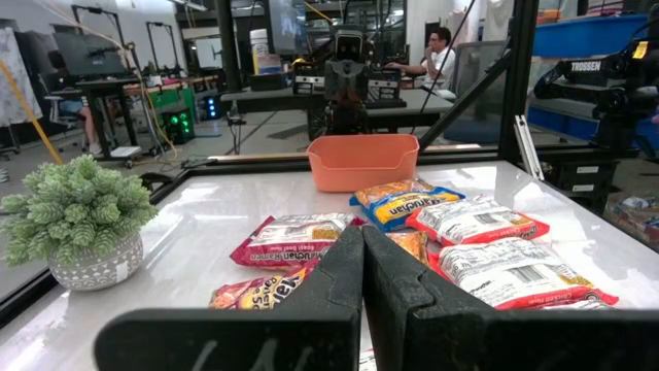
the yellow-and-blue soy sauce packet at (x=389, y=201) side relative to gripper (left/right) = right
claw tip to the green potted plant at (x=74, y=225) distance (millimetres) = 355
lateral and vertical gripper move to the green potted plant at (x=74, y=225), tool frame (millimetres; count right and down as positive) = (-274, 95)
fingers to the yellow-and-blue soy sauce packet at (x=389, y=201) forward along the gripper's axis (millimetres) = 365
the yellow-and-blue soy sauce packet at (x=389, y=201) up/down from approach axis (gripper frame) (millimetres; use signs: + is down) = 133
